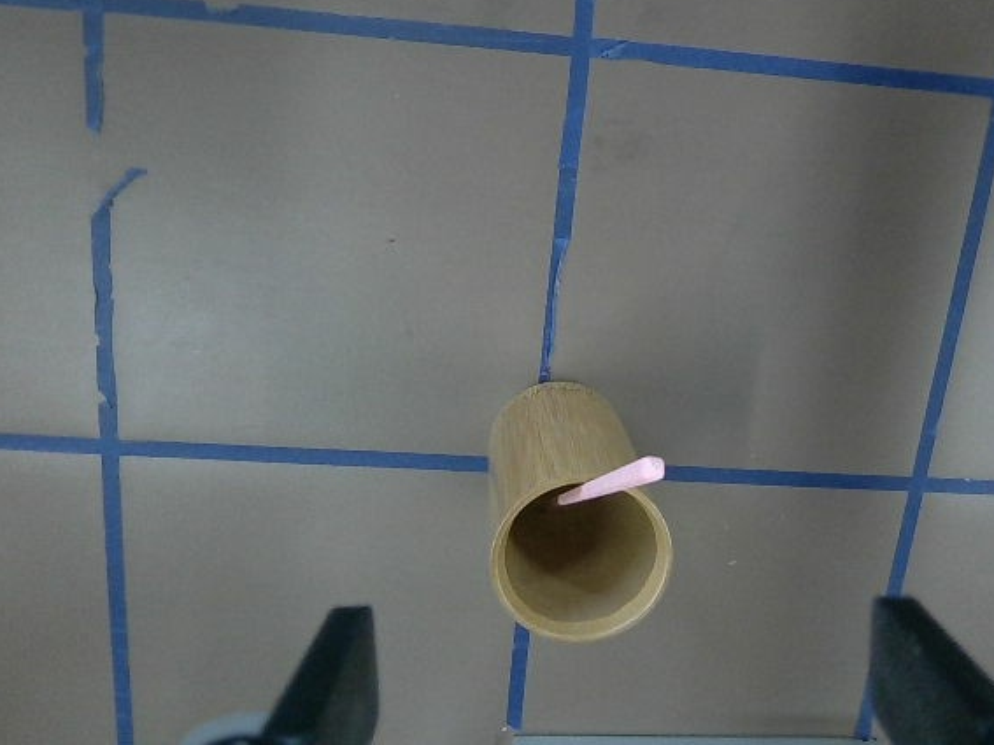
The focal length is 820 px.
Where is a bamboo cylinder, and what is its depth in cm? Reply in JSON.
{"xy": [579, 570], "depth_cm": 41.9}
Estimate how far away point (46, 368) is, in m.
0.446
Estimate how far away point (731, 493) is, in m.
0.498
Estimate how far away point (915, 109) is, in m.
0.446
